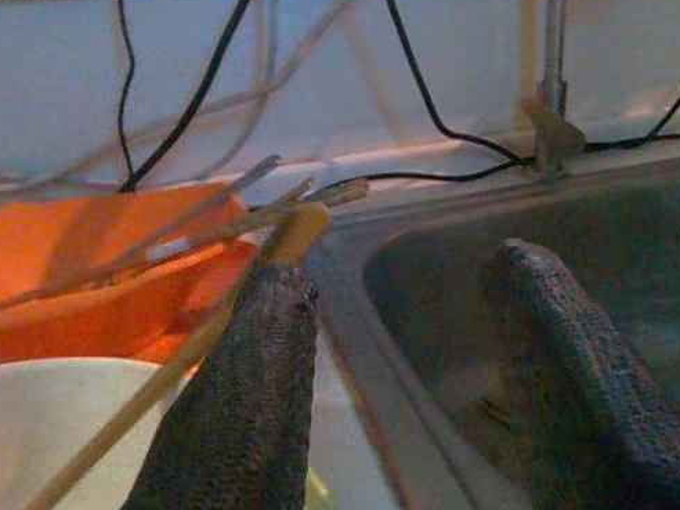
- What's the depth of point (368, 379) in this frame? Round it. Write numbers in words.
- Twenty-seven centimetres.
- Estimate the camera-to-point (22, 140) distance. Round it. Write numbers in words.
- Forty-five centimetres.
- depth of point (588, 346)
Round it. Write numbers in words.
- Seven centimetres.
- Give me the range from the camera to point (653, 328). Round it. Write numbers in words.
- Fifty-six centimetres.
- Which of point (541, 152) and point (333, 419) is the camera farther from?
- Point (541, 152).
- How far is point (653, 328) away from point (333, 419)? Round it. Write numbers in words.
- Forty-five centimetres.
